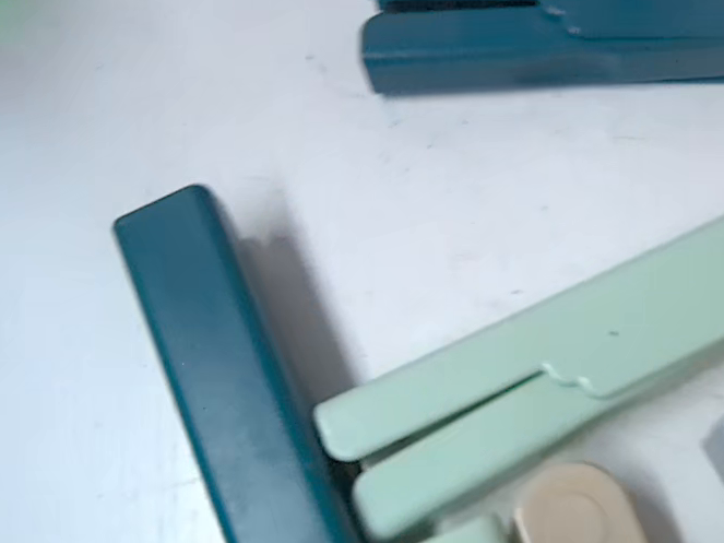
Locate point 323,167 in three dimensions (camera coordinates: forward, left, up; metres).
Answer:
(0.255, 0.009, 0.031)

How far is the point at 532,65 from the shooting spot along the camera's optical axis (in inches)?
9.19

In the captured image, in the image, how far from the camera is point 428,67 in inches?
9.46

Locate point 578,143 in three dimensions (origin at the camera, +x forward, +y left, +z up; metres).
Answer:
(0.237, -0.072, 0.040)

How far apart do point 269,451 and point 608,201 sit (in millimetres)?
122

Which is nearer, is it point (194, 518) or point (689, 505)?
point (689, 505)

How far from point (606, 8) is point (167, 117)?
0.15 metres

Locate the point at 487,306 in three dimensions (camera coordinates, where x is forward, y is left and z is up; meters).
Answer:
(0.223, -0.039, -0.010)

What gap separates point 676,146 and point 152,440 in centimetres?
18.0

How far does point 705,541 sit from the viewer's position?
0.597ft

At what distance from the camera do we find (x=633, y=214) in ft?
0.73

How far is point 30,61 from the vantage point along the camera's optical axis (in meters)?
0.30

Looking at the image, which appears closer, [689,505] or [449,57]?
[689,505]

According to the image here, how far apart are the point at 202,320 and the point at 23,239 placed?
8.9 cm

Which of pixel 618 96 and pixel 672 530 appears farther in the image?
pixel 618 96

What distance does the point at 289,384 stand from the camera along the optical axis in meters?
0.20

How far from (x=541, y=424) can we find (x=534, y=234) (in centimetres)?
6.6

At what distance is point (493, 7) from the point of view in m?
0.24

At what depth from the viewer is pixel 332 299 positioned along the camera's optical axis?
23.7cm

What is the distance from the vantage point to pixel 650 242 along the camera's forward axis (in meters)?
0.22
